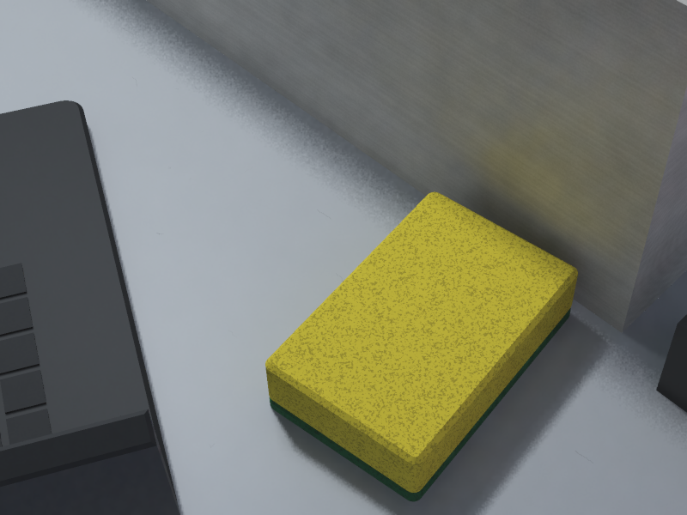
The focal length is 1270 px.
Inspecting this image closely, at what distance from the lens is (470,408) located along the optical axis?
47.4 cm

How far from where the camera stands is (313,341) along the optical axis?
488mm

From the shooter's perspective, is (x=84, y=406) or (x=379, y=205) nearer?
(x=84, y=406)

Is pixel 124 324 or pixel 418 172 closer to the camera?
pixel 124 324

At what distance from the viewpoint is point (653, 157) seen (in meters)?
0.448

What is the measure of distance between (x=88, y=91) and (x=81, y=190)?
7.7 cm

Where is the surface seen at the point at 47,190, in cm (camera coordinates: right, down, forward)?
(-13.2, -3.0, 56.5)

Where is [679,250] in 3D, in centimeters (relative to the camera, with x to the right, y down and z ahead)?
(13.8, -0.3, 52.0)

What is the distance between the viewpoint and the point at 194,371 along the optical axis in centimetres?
51.8

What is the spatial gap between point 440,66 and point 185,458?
0.186 m

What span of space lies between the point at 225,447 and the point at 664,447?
0.171 meters

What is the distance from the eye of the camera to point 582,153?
0.476m

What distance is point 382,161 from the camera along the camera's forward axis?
58.5cm

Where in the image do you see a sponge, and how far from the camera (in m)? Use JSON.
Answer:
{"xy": [421, 343], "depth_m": 0.486}

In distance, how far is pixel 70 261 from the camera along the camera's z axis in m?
0.540

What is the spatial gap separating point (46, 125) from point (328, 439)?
21.3cm

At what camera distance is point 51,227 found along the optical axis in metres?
0.551

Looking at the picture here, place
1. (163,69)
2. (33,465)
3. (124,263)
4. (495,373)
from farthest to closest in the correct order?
(163,69) > (124,263) > (495,373) > (33,465)
